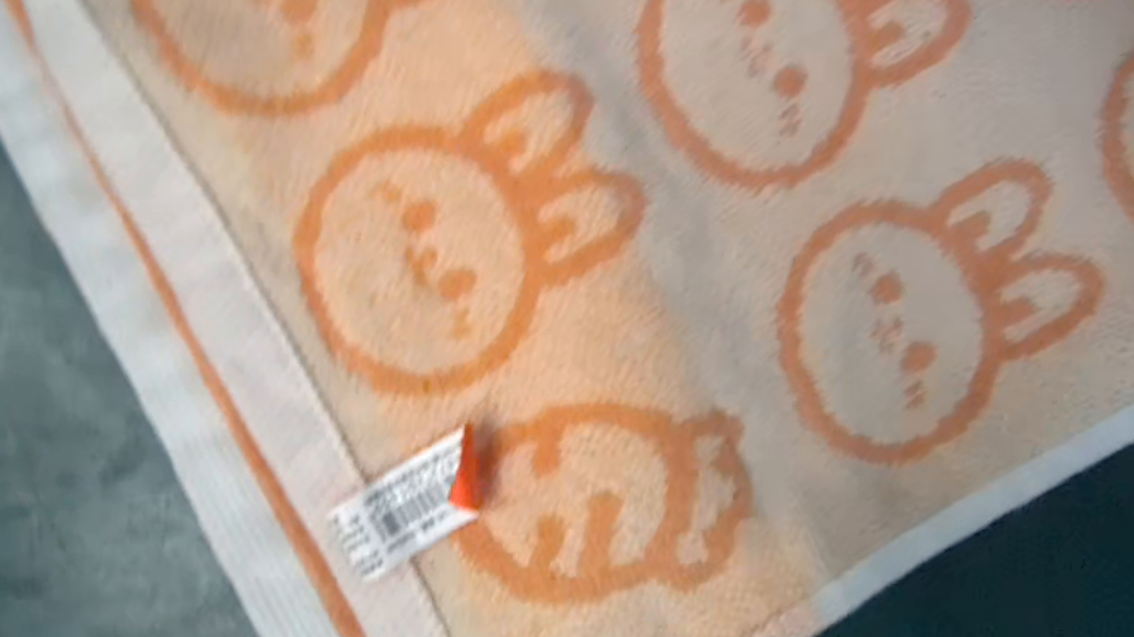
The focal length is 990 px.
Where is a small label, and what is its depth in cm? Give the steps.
Position in the image: (409, 518)
Endpoints: (342, 553), (482, 463)
Size in the image = √((482 - 342)² + (553 - 463)²) = 166 px
Physical size ≈ 3.2 cm
Distance = focal length · physical size / size in the image = 990 · 3.2 / 166 = 19.1 cm
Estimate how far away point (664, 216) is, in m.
0.20
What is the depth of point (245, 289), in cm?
19.4
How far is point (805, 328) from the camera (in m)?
0.20
